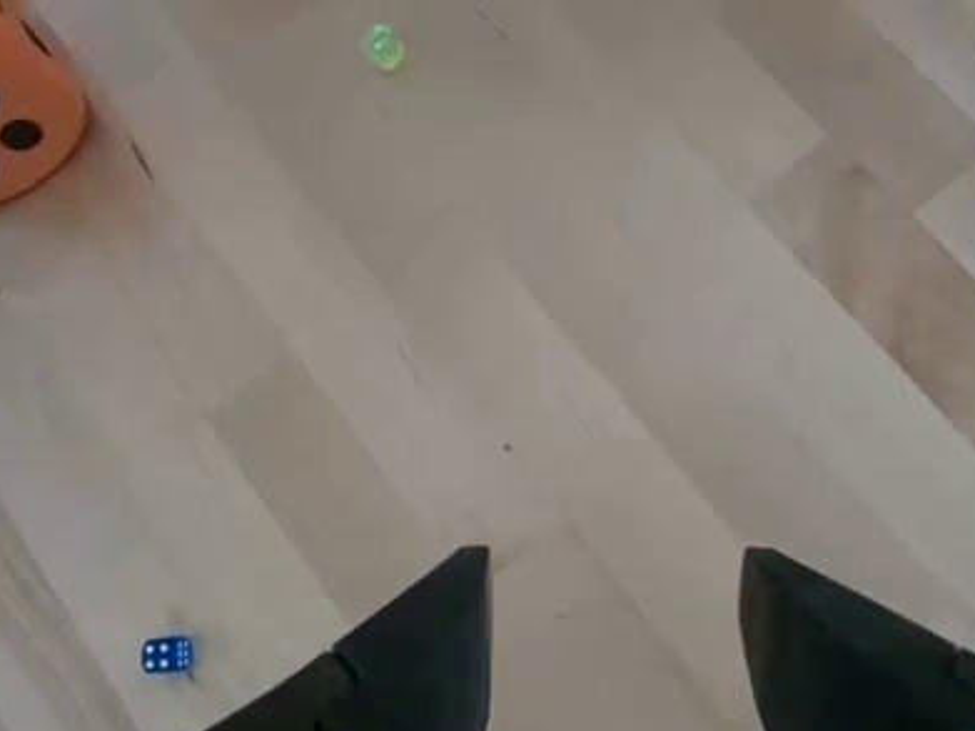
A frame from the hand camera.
end effector approach distance the small blue die near (168, 649):
179 millimetres
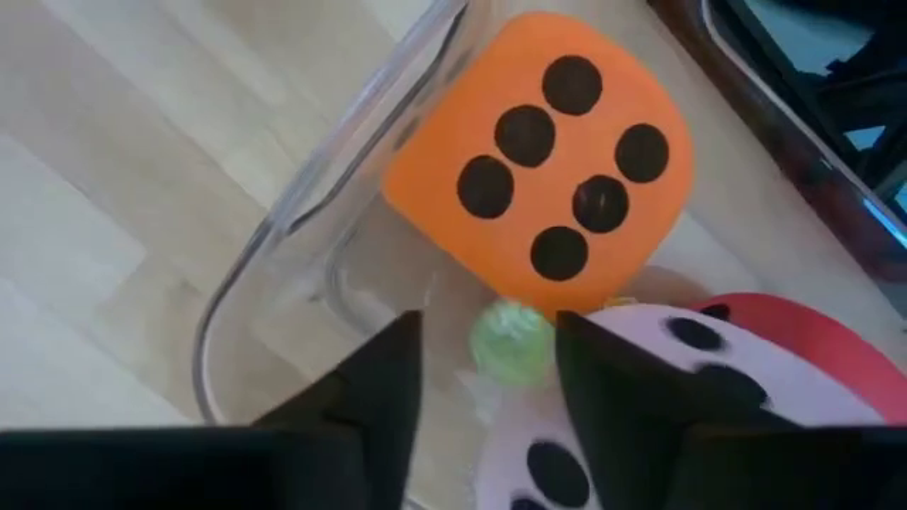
end effector approach distance the orange die:
36 millimetres
